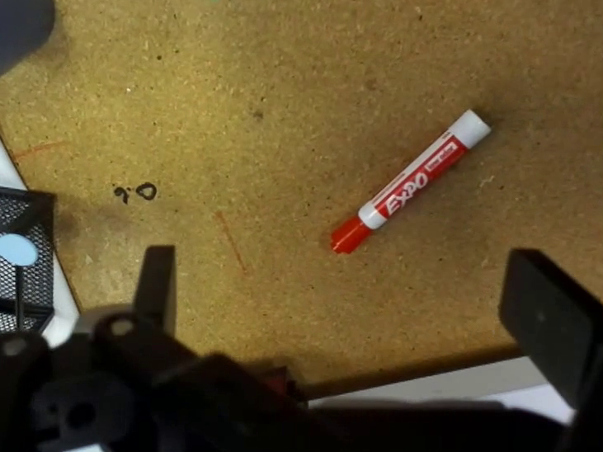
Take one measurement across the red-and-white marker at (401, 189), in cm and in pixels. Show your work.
Actual size ~ 11.9 cm
Opposite edges: (333, 250), (480, 120)
Apparent size = sqrt((480 - 333)**2 + (250 - 120)**2) = 196 px
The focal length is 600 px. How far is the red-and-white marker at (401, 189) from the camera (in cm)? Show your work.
Distance from the camera = focal length * actual size / apparent size = 600 * 11.9 / 196 = 36.4 cm
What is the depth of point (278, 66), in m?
0.372
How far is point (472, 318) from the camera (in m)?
0.419
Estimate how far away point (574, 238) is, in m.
0.389
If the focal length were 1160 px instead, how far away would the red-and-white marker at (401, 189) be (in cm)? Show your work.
Distance from the camera = focal length * actual size / apparent size = 1160 * 11.9 / 196 = 70.4 cm
